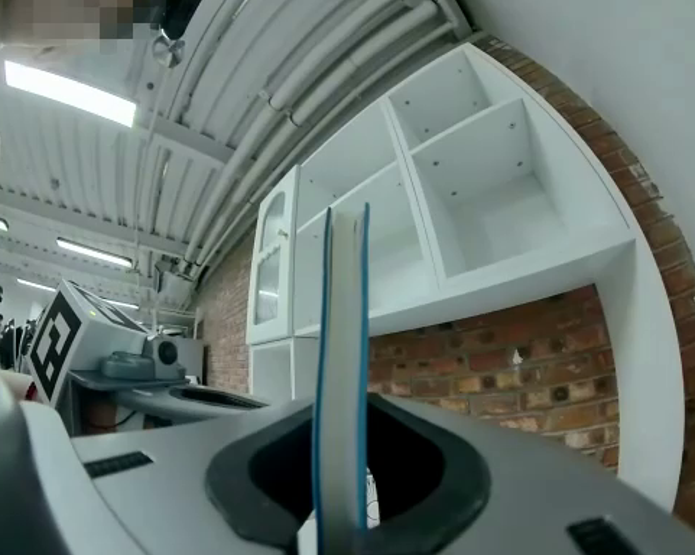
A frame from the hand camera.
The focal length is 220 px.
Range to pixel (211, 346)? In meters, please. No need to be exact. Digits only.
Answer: 2.2
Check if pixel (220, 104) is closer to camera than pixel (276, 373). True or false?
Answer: false
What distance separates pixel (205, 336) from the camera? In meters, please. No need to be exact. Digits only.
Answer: 2.5
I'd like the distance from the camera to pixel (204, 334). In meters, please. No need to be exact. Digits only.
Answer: 2.5
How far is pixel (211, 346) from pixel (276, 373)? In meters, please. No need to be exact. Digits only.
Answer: 2.0
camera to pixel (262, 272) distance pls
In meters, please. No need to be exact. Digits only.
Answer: 0.8
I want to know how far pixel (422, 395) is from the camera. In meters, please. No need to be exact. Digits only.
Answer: 0.6
